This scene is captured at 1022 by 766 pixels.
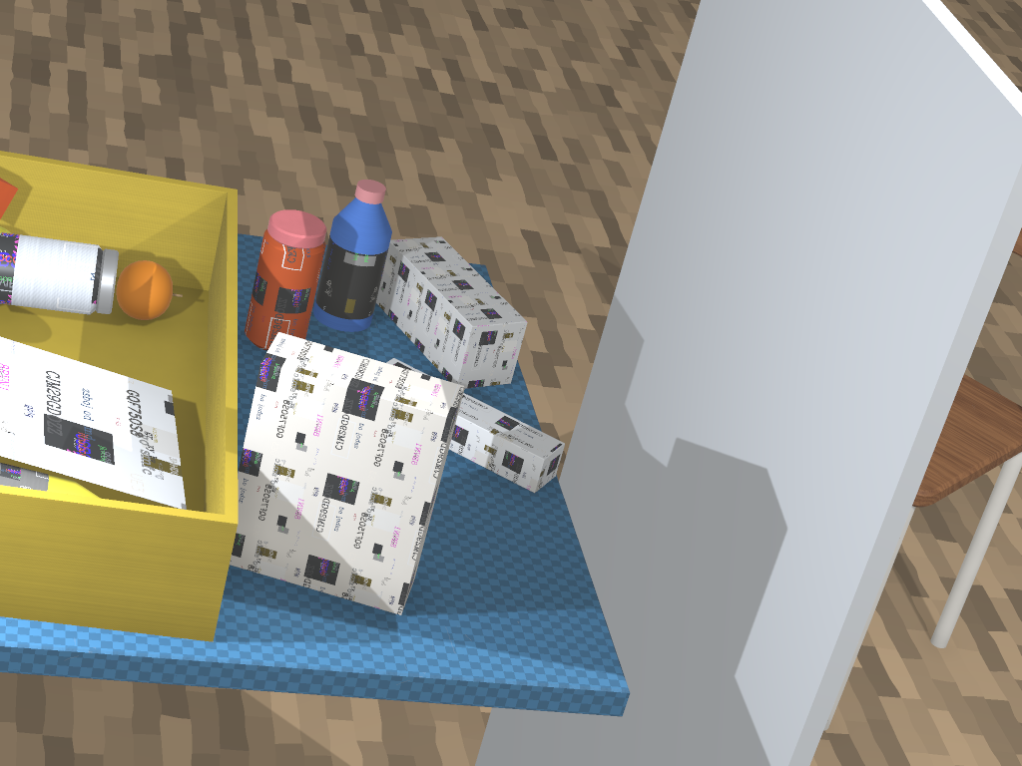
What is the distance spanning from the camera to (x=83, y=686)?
310.0cm

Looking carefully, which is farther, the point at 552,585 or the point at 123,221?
the point at 123,221

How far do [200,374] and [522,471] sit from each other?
332 millimetres

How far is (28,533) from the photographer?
1.724 meters

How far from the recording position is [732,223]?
2.223m

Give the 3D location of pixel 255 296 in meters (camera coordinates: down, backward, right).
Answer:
(-0.087, -2.202, -0.257)

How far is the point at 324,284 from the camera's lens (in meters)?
2.283

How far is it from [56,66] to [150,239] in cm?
275.2

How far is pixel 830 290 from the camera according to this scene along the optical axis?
6.449 feet

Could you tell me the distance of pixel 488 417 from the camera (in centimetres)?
213.5

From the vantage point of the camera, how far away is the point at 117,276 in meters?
2.276

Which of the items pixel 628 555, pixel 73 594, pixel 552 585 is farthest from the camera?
pixel 628 555

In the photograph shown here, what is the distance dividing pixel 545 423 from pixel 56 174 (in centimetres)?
192.2

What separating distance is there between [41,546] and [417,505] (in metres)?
0.313

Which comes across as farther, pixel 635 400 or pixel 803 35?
pixel 635 400

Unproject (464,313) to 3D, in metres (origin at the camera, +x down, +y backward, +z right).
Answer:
(-0.071, -2.229, -0.047)

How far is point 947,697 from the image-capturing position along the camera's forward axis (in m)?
3.582
